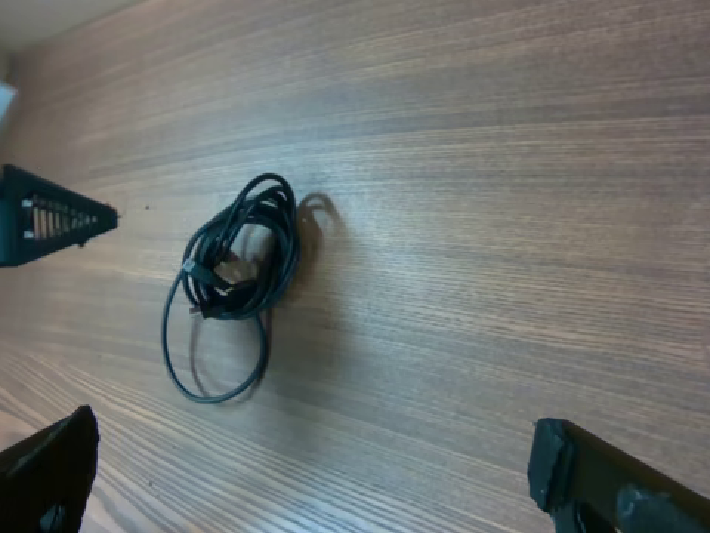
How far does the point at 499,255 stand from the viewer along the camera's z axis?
0.341 metres

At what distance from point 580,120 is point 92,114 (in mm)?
623

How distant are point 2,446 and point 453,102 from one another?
718 mm

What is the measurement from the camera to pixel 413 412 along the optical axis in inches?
13.82

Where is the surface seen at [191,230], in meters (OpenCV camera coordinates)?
(-0.176, -0.039, 0.504)

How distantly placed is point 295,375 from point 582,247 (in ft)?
0.785

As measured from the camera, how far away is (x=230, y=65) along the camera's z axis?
0.519 metres

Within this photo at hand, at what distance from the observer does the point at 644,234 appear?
30.1cm

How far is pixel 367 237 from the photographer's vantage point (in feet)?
1.296

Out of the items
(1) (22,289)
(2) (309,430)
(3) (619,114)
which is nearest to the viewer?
(3) (619,114)

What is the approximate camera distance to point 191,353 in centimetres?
47.2

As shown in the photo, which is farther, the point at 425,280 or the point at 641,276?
the point at 425,280

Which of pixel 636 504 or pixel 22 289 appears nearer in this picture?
pixel 636 504

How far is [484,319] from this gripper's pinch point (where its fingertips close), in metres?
0.262

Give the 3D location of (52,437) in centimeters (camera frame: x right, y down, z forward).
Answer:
(-5.0, 2.8, 7.5)

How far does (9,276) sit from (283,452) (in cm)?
56.8

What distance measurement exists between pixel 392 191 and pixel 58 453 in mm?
338

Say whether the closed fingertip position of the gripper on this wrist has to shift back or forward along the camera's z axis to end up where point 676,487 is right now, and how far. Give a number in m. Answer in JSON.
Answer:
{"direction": "back", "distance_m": 0.026}

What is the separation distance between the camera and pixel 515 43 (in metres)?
0.362

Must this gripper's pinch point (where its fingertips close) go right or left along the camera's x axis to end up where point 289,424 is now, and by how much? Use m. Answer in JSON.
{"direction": "left", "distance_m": 0.049}

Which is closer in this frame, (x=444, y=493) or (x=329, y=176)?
(x=444, y=493)

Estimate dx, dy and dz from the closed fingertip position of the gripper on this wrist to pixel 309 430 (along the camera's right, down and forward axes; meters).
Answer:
(-0.030, 0.099, 0.296)

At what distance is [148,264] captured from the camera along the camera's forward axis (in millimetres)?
530

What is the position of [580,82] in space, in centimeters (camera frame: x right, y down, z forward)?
(15.3, -12.5, 33.5)

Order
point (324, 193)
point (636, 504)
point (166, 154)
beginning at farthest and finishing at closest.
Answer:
point (166, 154)
point (324, 193)
point (636, 504)

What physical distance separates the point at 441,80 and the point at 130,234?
0.392 metres

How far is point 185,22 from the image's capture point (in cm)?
57.7
